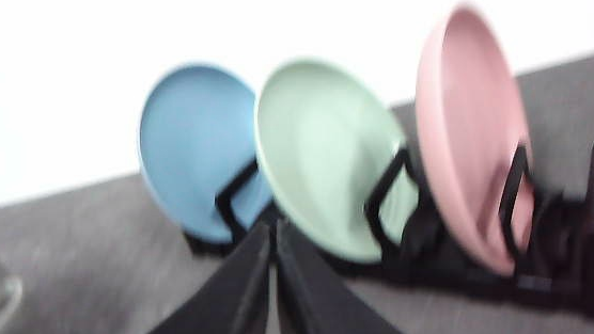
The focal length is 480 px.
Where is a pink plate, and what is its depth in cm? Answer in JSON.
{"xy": [471, 124], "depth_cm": 42.0}
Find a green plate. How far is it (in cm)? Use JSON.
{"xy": [327, 137], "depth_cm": 49.0}
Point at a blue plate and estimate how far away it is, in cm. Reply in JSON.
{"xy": [196, 133], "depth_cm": 55.9}
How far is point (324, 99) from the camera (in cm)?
50.5
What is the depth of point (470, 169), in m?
0.410
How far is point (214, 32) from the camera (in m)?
0.756
